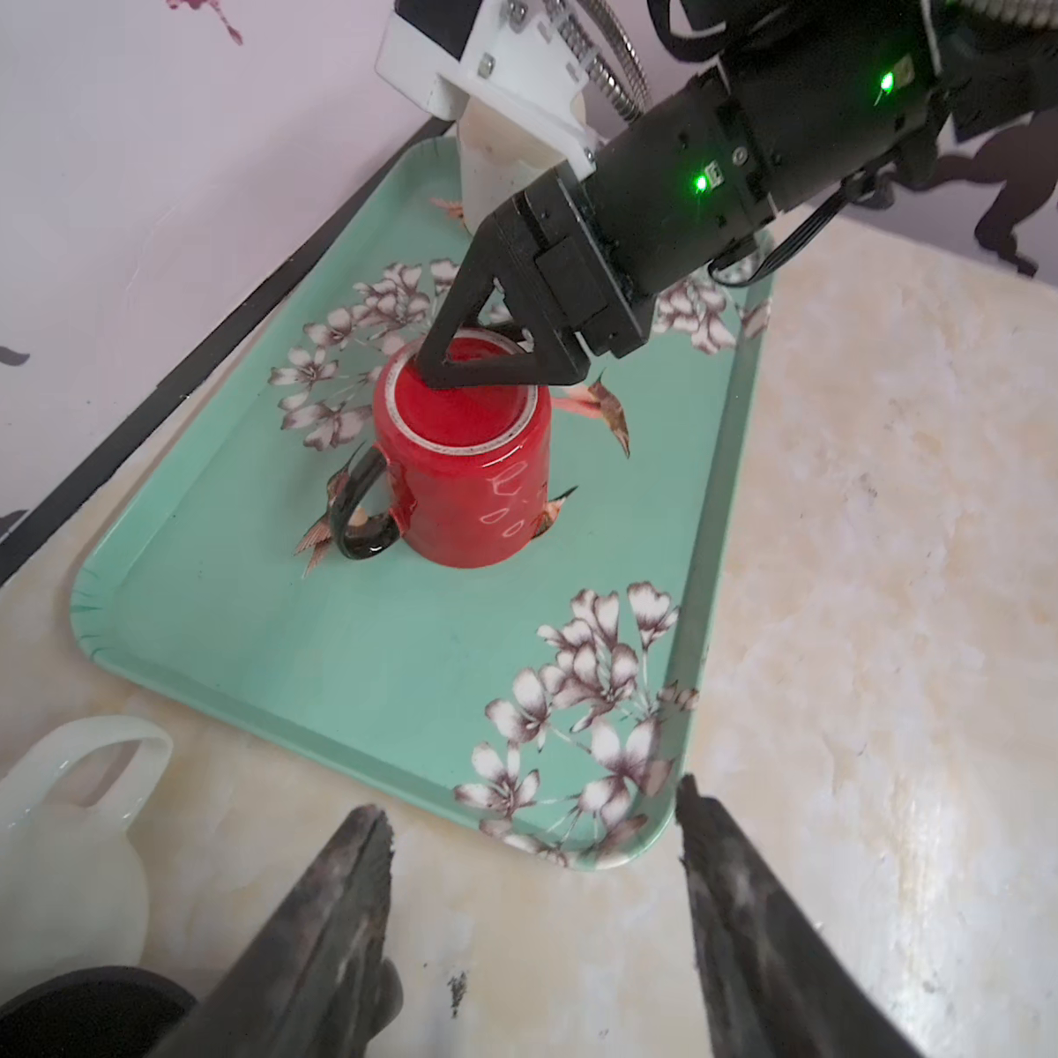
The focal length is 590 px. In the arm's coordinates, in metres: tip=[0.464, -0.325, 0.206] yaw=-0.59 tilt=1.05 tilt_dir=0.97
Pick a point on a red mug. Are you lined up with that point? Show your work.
Red mug: at (458, 453)
Where the gripper would land, going straight down: (516, 893)
Gap right in the picture ~ -0.026 m
Gap up in the picture ~ 0.149 m
Picture right, in the arm's axes = (cos(yaw), sin(yaw)) = (cos(-0.59), sin(-0.59)) = (0.831, -0.556)
Picture up, in the arm's axes = (-sin(yaw), cos(yaw)) = (0.556, 0.831)
Move = gap right * picture right + gap up * picture up = -0.026 * (0.831, -0.556) + 0.149 * (0.556, 0.831) = (0.061, 0.138) m
Goal = tip + move = (0.464, -0.325) + (0.061, 0.138) = (0.525, -0.187) m
Distance to move = sqrt(0.061**2 + 0.138**2) = 0.151 m
Lined up (within 0.02 m)? 0.151 >= 0.02, so no
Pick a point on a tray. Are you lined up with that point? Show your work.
Tray: at (364, 663)
Where the gripper would land, going straight down: (516, 893)
Gap right in the picture ~ -0.076 m
Gap up in the picture ~ 0.092 m
Picture right, in the arm's axes = (cos(yaw), sin(yaw)) = (cos(-0.59), sin(-0.59)) = (0.831, -0.556)
Picture up, in the arm's axes = (-sin(yaw), cos(yaw)) = (0.556, 0.831)
Move = gap right * picture right + gap up * picture up = -0.076 * (0.831, -0.556) + 0.092 * (0.556, 0.831) = (-0.012, 0.119) m
Goal = tip + move = (0.464, -0.325) + (-0.012, 0.119) = (0.452, -0.206) m
Distance to move = sqrt((-0.012)**2 + 0.119**2) = 0.120 m
Lined up (within 0.02 m)? 0.120 >= 0.02, so no
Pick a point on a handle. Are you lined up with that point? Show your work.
Handle: at (76, 740)
Where the gripper would land, going straight down: (516, 893)
Gap right in the picture ~ -0.158 m
Gap up in the picture ~ 0.042 m
Picture right, in the arm's axes = (cos(yaw), sin(yaw)) = (cos(-0.59), sin(-0.59)) = (0.831, -0.556)
Picture up, in the arm's axes = (-sin(yaw), cos(yaw)) = (0.556, 0.831)
Move = gap right * picture right + gap up * picture up = -0.158 * (0.831, -0.556) + 0.042 * (0.556, 0.831) = (-0.108, 0.123) m
Goal = tip + move = (0.464, -0.325) + (-0.108, 0.123) = (0.356, -0.202) m
Distance to move = sqrt((-0.108)**2 + 0.123**2) = 0.164 m
Lined up (within 0.02 m)? 0.164 >= 0.02, so no
